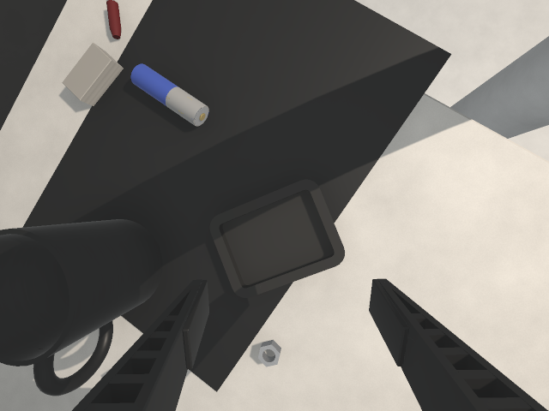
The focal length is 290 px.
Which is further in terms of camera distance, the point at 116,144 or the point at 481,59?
the point at 481,59

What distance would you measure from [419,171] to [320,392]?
189mm

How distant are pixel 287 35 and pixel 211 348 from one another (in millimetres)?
262

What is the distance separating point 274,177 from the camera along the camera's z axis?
23.2 centimetres

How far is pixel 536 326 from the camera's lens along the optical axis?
0.678ft

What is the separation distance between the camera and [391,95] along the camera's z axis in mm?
218

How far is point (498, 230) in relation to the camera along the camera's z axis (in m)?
0.209

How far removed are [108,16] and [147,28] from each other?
3.4cm

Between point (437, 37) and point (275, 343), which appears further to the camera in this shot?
point (437, 37)

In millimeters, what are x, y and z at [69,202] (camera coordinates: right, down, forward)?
(-183, -3, 260)

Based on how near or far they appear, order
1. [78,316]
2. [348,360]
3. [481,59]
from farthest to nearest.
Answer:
[481,59] → [348,360] → [78,316]

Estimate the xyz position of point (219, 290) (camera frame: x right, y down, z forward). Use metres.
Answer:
(-0.046, 0.071, 0.240)

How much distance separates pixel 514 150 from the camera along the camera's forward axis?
0.680 feet

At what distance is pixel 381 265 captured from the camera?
0.729 ft

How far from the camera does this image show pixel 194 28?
24.1cm

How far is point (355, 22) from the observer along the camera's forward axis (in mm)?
221

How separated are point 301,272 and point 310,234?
0.099 feet
